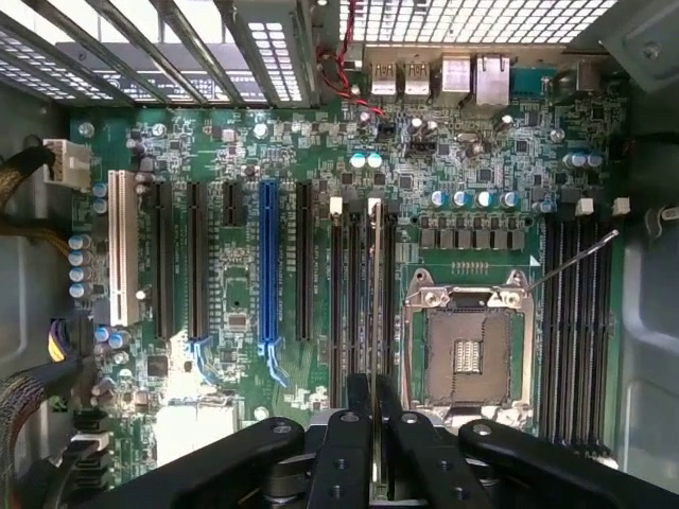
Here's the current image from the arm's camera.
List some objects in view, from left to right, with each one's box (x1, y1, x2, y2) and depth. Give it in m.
- black cable bundle: [0, 144, 69, 257]; 0.175 m
- green motherboard: [71, 69, 626, 485]; 0.232 m
- red wire: [317, 0, 385, 116]; 0.229 m

